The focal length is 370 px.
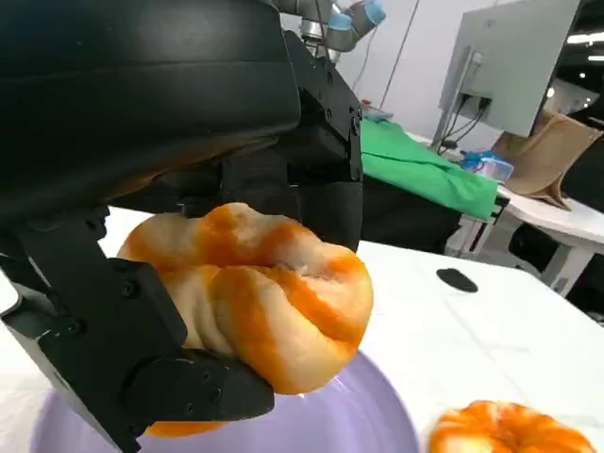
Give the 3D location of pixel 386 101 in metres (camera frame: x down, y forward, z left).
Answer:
(-0.706, 2.061, -0.441)

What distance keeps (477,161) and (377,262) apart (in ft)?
2.527

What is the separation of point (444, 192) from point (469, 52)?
77.1 cm

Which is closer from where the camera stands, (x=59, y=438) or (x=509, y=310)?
(x=59, y=438)

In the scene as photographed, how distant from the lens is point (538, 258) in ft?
4.997

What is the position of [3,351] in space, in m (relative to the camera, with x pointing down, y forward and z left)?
(0.077, 0.228, 0.189)

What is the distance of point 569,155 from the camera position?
0.965 m

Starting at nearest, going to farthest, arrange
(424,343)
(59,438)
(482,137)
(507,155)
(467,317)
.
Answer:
(59,438), (424,343), (467,317), (507,155), (482,137)

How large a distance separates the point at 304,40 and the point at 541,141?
2.354 ft

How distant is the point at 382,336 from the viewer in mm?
353

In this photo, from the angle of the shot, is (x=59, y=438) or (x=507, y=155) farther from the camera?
(x=507, y=155)

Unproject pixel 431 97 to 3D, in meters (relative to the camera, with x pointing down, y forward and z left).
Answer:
(-0.729, 2.061, -0.694)

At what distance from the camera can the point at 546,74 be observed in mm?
951

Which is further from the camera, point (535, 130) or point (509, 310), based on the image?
point (535, 130)

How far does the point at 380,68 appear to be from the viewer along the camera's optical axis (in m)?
1.985

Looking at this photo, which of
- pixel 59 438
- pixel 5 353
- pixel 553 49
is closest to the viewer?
pixel 59 438

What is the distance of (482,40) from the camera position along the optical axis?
121.2 cm

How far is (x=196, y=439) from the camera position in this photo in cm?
20.7

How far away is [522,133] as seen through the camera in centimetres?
103.0

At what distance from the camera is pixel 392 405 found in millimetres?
241

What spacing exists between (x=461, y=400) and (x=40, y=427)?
28.3 cm

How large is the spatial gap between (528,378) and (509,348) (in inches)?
1.77
